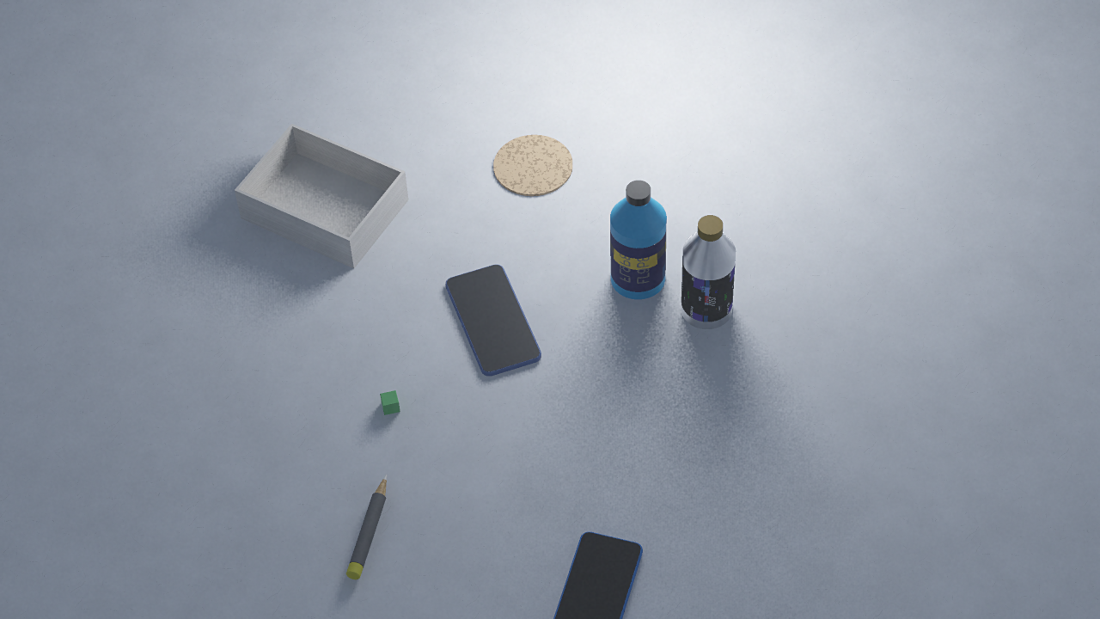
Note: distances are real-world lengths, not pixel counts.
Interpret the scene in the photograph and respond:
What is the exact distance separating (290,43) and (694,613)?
103.6 cm

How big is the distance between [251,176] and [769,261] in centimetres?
66.4

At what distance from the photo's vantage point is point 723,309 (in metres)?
2.601

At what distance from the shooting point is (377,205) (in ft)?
8.822

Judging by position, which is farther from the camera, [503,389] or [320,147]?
[320,147]

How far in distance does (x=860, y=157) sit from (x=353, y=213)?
0.659 m

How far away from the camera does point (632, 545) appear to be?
2430mm

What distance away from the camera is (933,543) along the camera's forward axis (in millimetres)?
2429

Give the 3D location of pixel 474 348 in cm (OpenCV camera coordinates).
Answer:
(-9.1, 4.7, 260.7)

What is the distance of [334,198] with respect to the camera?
108.95 inches

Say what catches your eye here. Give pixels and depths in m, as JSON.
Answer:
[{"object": "phone", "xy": [492, 320], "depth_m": 2.632}]

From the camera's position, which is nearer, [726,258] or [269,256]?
[726,258]

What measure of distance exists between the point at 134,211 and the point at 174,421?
1.124ft

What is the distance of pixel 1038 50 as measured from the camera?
113.95 inches

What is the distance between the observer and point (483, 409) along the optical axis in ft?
8.403

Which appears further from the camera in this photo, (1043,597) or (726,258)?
(726,258)

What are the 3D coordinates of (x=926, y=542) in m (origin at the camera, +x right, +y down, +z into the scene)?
(0.426, 0.263, 2.431)

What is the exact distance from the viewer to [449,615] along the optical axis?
2391mm
